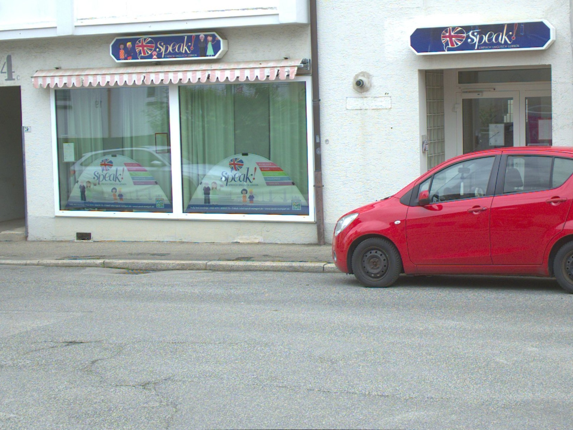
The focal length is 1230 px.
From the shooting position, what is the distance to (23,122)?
2434 cm

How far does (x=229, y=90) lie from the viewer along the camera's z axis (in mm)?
19057

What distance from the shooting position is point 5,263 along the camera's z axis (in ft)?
61.2

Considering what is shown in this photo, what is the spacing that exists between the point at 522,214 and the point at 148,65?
817 centimetres

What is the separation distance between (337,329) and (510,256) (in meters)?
2.80

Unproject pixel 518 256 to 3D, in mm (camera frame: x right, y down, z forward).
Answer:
(2504, 442, 13212)

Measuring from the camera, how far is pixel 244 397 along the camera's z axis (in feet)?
28.1

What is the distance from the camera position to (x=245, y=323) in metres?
11.9

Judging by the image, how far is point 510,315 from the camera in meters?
11.7

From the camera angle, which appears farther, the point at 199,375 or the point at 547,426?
the point at 199,375

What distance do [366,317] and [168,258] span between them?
6.40 meters

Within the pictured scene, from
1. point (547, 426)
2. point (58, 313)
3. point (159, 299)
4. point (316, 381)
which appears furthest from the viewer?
point (159, 299)

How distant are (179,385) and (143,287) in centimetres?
617

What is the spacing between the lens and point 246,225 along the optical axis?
62.0 feet

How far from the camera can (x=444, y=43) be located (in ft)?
55.7

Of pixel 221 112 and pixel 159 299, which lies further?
pixel 221 112

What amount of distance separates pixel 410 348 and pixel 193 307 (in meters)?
3.53

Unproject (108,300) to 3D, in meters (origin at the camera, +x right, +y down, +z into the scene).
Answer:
(-2.03, 0.96, 13.99)

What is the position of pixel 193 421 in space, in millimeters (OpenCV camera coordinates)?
(-599, 1326, 7934)

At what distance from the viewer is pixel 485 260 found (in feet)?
44.0

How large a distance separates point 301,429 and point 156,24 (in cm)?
1223

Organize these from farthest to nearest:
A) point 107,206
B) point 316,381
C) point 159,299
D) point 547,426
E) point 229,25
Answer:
1. point 107,206
2. point 229,25
3. point 159,299
4. point 316,381
5. point 547,426

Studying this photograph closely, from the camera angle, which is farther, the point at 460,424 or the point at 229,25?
the point at 229,25
